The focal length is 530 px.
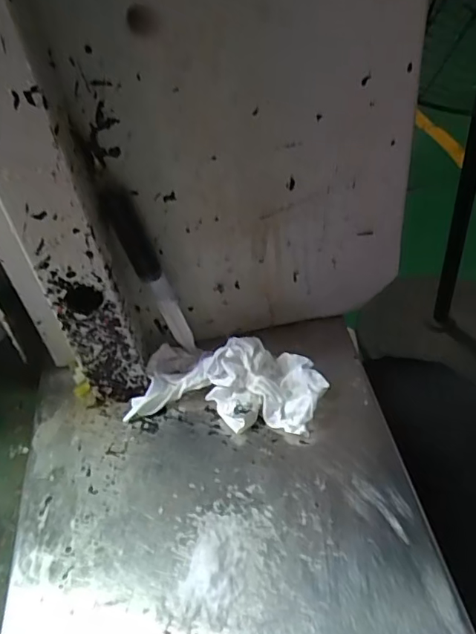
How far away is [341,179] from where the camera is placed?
334 millimetres

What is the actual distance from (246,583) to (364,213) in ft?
0.780

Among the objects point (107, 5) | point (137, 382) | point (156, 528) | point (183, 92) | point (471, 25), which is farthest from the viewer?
point (471, 25)

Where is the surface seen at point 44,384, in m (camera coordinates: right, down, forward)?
(-0.142, 0.050, 0.404)

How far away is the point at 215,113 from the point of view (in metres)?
0.294

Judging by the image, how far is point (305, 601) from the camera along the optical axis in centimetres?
27.4

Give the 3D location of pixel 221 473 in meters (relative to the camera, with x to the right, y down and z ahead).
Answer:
(-0.010, 0.097, 0.334)

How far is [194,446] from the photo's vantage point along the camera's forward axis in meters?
0.352

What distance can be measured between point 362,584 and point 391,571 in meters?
0.018

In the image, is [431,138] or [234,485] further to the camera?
[431,138]

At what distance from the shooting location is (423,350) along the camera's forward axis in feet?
3.958

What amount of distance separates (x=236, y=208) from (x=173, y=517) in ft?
0.632

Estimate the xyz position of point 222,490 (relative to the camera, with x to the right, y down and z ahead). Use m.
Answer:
(-0.009, 0.106, 0.326)

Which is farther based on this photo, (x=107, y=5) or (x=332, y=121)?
(x=332, y=121)

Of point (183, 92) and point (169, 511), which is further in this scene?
point (169, 511)

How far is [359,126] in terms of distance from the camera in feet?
1.035

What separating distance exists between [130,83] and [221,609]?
27.5cm

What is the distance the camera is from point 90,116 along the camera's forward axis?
28.8 centimetres

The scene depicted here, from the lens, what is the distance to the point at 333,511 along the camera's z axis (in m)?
0.308

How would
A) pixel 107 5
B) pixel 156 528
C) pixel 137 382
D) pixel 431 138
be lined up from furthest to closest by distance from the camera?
pixel 431 138, pixel 137 382, pixel 156 528, pixel 107 5

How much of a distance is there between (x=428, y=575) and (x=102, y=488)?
19.7 centimetres

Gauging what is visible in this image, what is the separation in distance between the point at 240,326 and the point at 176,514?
0.149 meters

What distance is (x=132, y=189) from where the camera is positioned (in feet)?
1.049
